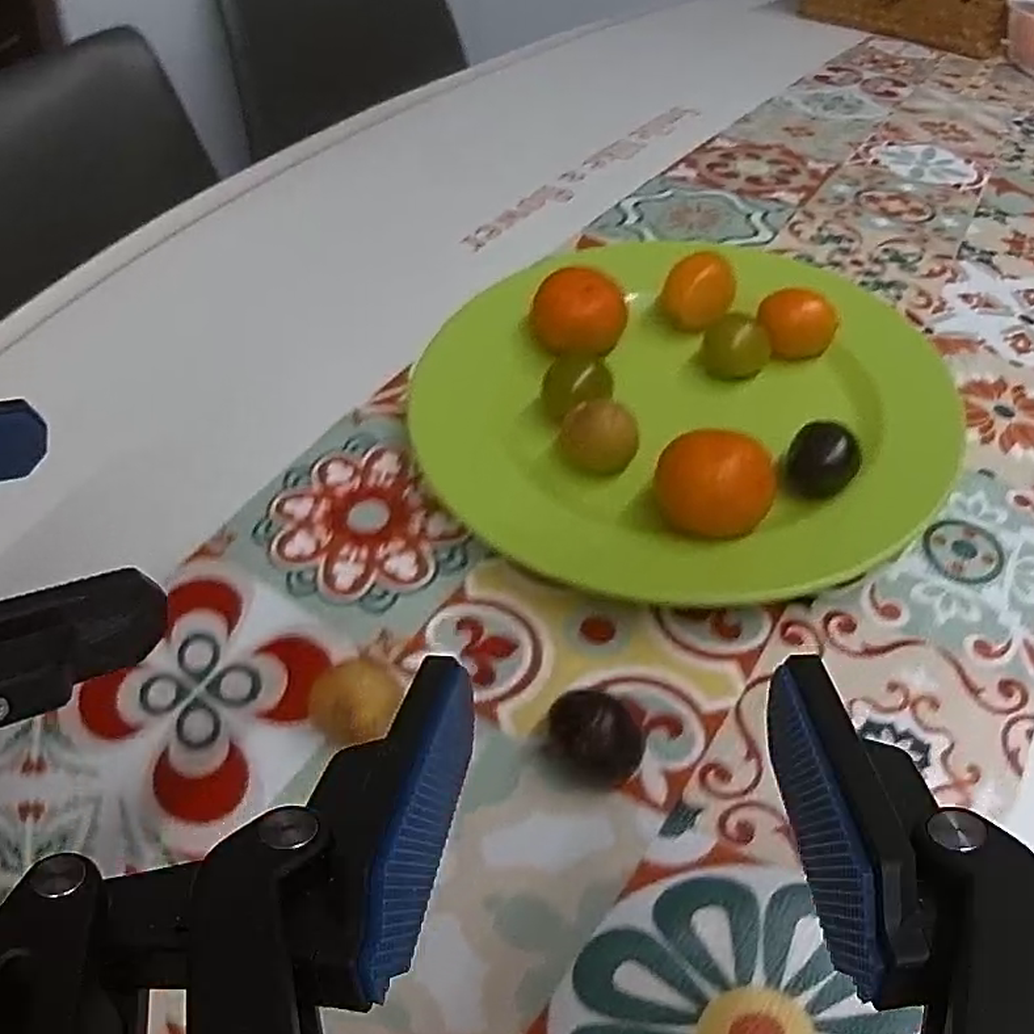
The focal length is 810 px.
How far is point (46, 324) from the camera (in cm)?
40.9
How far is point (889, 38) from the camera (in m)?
0.852
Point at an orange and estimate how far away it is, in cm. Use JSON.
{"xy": [714, 480], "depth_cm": 25.7}
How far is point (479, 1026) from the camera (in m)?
0.164
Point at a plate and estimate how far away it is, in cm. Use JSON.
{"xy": [480, 433], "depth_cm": 30.6}
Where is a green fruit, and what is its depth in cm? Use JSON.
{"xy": [736, 344], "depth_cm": 33.0}
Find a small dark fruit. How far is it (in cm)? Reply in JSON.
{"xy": [823, 457], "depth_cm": 27.8}
